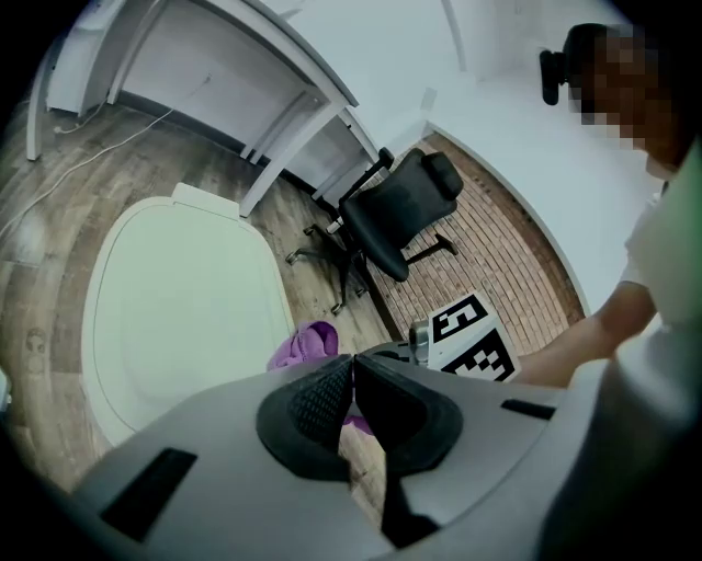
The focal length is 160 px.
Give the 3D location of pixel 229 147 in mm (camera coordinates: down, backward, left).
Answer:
(-967, -894, 917)

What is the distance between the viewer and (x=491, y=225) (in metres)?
0.993

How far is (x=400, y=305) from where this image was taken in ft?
4.309

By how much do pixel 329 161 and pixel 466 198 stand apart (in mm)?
1262

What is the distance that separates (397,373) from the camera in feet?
0.253

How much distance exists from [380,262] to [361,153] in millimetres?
1270

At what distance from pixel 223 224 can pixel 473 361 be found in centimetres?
29.5

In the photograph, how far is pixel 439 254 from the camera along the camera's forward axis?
46.99 inches

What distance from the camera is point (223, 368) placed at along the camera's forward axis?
4.08 inches

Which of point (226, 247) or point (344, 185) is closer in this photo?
point (226, 247)

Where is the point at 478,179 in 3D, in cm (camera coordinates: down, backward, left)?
(-78.6, -104.6, -103.5)

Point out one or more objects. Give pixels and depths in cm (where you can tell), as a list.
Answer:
- cloth [304, 346]: 16.9 cm
- black office chair [402, 214]: 105.6 cm
- bin [181, 311]

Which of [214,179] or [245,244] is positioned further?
[214,179]

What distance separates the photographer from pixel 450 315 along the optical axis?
0.481 ft

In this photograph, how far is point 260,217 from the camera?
0.862 m

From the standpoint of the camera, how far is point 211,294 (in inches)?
5.03

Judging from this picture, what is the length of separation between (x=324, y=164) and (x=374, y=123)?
600 mm

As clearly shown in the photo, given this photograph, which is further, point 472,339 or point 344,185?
point 344,185
